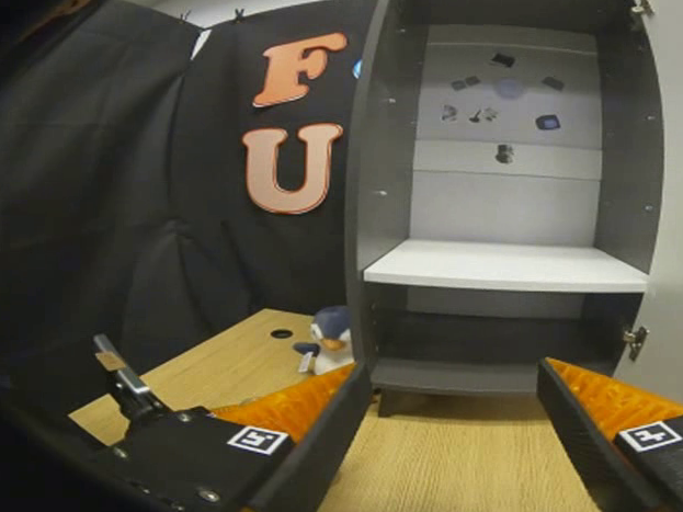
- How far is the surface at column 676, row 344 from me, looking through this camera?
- Depth: 21.3 centimetres.
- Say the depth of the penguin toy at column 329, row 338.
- Maybe 59.2 centimetres.
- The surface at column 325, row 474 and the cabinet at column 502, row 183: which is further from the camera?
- Probably the cabinet at column 502, row 183.
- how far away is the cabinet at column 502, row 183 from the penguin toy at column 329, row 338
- My estimate is 44.5 centimetres.
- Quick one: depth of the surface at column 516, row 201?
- About 57.4 centimetres.
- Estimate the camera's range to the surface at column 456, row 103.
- Maybe 58.2 centimetres.
